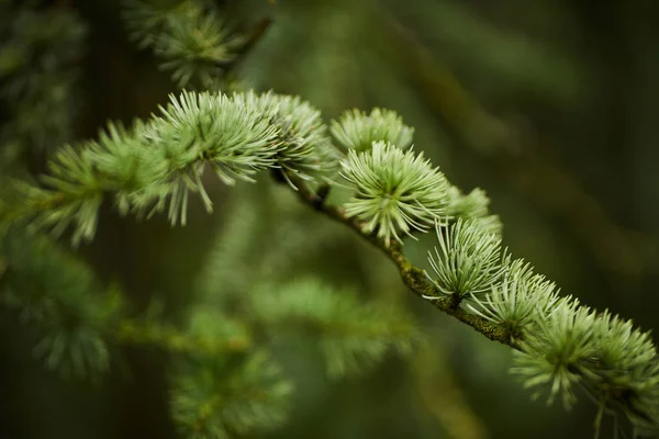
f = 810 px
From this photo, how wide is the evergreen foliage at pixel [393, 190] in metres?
0.048 metres

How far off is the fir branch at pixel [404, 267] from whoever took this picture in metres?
0.351 metres

